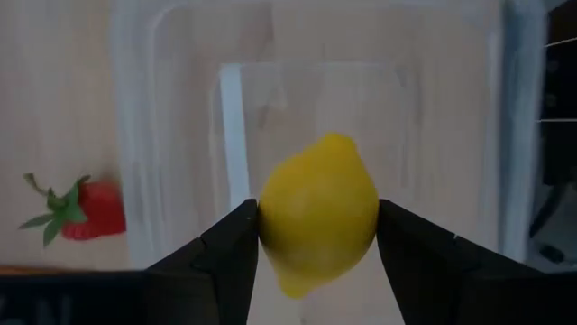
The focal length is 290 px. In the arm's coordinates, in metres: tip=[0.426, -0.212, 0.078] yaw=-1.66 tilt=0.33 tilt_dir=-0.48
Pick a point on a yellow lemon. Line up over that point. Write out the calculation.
Yellow lemon: at (317, 215)
Spot straight below the gripper: (317, 216)
Error right in the image ≈ -0.003 m
Error up in the image ≈ 0.005 m
Image right, in the arm's axes = (cos(yaw), sin(yaw)) = (cos(-1.66), sin(-1.66)) = (-0.089, -0.996)
Image up, in the arm's axes = (-sin(yaw), cos(yaw)) = (0.996, -0.089)
Move = error right × image right + error up × image up = -0.003 × (-0.089, -0.996) + 0.005 × (0.996, -0.089) = (0.005, 0.003) m
Target = tip + move = (0.426, -0.212) + (0.005, 0.003) = (0.431, -0.209) m
Length of the move = √(0.005² + 0.003²) = 0.006 m
Lined up already (within 0.02 m)? 0.006 < 0.02, so yes
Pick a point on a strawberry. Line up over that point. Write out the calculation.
Strawberry: at (86, 209)
Spot straight below the gripper: (317, 216)
Error right in the image ≈ -0.109 m
Error up in the image ≈ -0.005 m (measured in the arm's xy plane; from this camera angle, the point appears above the landing spot)
Image right, in the arm's axes = (cos(yaw), sin(yaw)) = (cos(-1.66), sin(-1.66)) = (-0.089, -0.996)
Image up, in the arm's axes = (-sin(yaw), cos(yaw)) = (0.996, -0.089)
Move = error right × image right + error up × image up = -0.109 × (-0.089, -0.996) + (-0.005) × (0.996, -0.089) = (0.005, 0.109) m
Target = tip + move = (0.426, -0.212) + (0.005, 0.109) = (0.431, -0.103) m
Length of the move = √(0.005² + 0.109²) = 0.109 m
Lined up already (within 0.02 m)? 0.109 ≥ 0.02, so no
